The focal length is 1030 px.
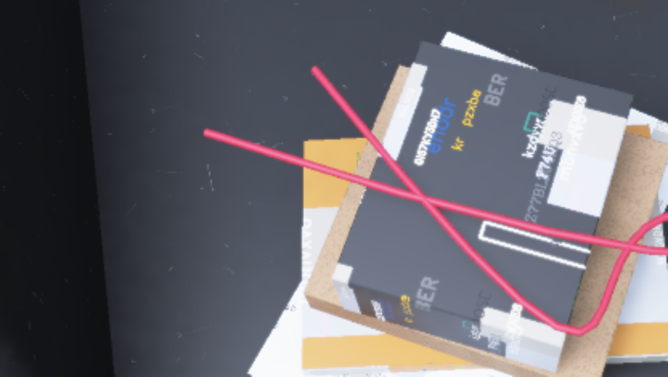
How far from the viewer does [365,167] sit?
0.574 metres

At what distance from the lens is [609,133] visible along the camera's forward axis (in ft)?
1.666

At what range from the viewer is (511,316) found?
476 millimetres

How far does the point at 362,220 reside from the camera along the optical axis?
19.93 inches

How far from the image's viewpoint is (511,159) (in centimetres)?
50.9

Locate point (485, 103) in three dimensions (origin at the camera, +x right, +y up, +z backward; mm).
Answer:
(78, 44, -524)

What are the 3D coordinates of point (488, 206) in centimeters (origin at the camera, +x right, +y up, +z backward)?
(7.6, -0.9, -50.0)

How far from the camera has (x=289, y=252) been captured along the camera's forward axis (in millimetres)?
614

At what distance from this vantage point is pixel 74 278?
22.30 inches

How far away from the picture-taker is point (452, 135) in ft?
1.702

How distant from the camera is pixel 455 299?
1.586 feet
